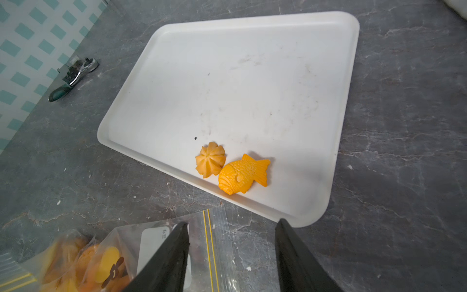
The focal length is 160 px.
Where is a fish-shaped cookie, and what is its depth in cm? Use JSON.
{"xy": [245, 170], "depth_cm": 18.7}
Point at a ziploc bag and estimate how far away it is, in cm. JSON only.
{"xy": [130, 244], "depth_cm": 17.5}
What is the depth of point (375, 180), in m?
0.16
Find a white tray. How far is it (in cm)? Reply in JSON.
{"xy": [244, 83], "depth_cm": 25.1}
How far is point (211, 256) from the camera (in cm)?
18.2
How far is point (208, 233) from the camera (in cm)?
19.2
